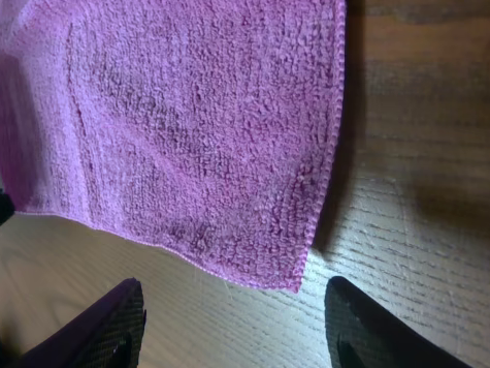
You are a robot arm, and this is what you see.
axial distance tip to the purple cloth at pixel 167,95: 0.088 m
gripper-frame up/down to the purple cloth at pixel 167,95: up: 0.042 m
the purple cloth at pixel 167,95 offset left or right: left: 0.030 m
